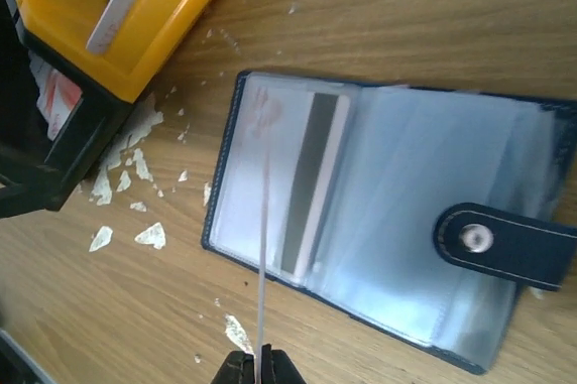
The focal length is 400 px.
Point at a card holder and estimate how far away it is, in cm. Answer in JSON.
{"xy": [371, 160], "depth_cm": 16.7}
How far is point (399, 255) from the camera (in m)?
0.159
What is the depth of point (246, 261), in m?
0.209
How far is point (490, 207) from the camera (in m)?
0.138
